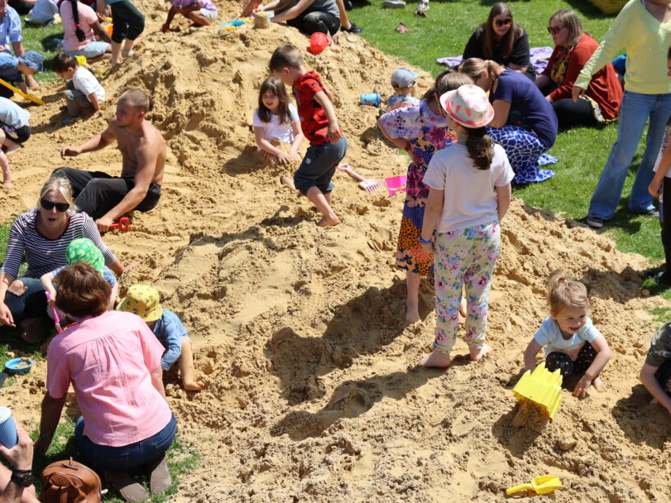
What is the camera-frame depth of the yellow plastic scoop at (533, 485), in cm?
416.4
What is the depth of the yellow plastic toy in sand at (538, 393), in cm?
440.6
